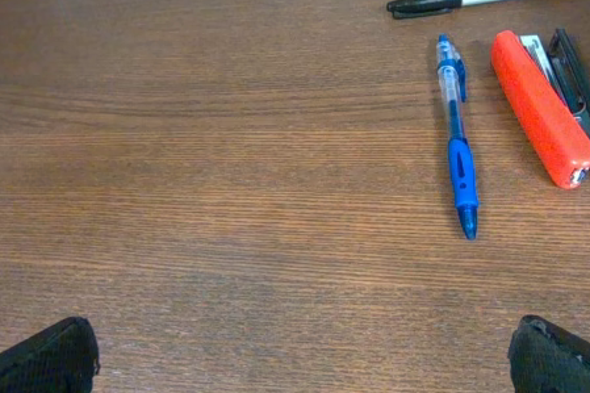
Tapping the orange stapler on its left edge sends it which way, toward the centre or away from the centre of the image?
Away from the centre
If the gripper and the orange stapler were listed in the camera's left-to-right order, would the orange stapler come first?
No
